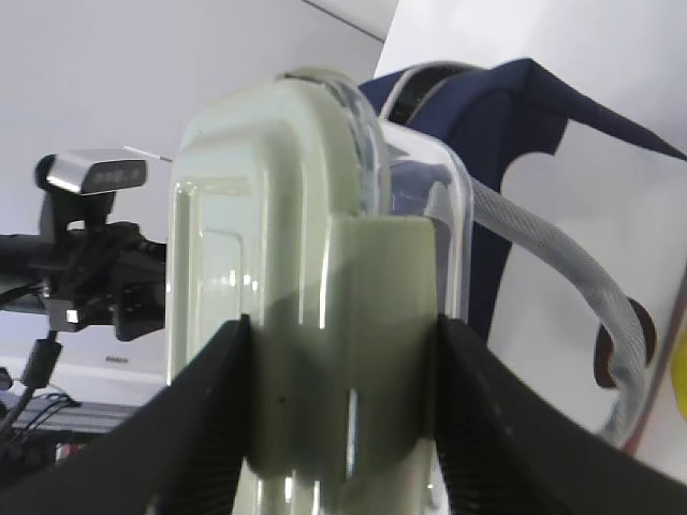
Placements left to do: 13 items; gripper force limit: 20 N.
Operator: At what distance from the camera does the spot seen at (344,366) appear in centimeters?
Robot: 9.7
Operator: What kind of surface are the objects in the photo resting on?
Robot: The objects are on a plain white surface.
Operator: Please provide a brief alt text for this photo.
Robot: Gripper close to a pale green container
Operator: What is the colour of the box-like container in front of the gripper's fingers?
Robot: The container is pale sage green.
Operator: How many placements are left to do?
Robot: There are 13 items left to place.
